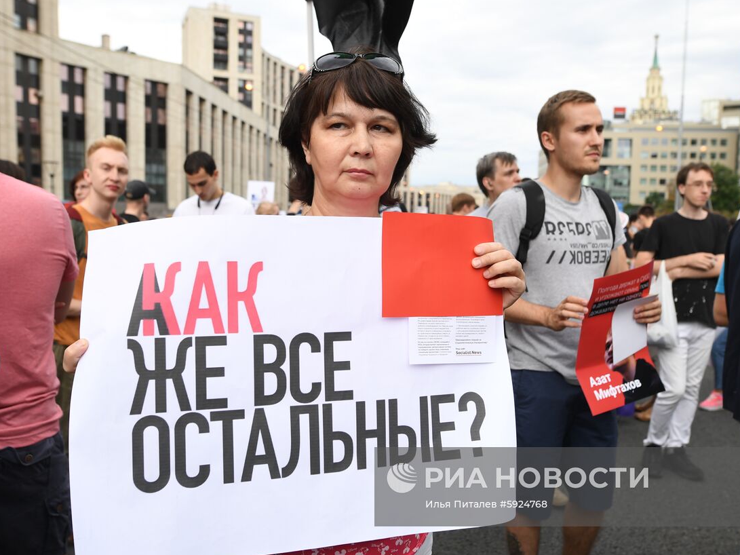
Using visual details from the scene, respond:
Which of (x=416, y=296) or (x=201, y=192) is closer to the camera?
(x=416, y=296)

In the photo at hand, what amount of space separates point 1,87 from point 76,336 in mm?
45208

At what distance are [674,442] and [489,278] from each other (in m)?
3.82

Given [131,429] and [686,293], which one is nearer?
[131,429]

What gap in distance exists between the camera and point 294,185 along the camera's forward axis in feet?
6.08

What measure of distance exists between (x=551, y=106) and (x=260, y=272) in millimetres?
2014

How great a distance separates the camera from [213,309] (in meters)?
1.36

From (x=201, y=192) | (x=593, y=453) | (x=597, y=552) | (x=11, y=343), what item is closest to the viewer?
(x=11, y=343)

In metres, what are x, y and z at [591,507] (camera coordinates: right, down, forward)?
(0.95, 0.98, 2.68)

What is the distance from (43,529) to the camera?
2015 mm

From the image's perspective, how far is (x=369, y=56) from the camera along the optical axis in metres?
1.61

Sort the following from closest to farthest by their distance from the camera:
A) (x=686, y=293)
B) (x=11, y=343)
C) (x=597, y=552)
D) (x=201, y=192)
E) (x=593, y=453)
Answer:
(x=11, y=343)
(x=593, y=453)
(x=597, y=552)
(x=686, y=293)
(x=201, y=192)

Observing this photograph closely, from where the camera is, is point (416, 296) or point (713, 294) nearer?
point (416, 296)

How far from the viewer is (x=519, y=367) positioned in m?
2.70

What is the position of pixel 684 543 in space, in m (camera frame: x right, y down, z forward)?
(1.77, 1.49, 3.51)

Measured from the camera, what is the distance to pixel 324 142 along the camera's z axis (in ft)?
5.07

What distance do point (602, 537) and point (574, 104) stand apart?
2429mm

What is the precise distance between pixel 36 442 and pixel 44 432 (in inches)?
1.6

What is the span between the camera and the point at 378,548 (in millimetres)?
1446

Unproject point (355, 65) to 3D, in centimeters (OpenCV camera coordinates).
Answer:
(-4, -53, 158)

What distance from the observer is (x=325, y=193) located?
5.22 feet

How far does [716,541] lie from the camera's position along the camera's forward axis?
3536 mm

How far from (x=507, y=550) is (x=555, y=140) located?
2.18 metres
